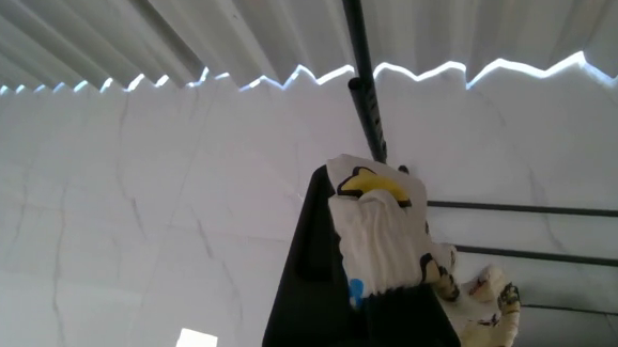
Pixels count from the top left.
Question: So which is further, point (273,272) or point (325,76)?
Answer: point (325,76)

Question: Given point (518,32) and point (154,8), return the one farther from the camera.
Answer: point (154,8)

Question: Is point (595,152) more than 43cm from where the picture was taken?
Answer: yes

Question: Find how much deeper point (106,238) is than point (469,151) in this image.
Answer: 30.1cm

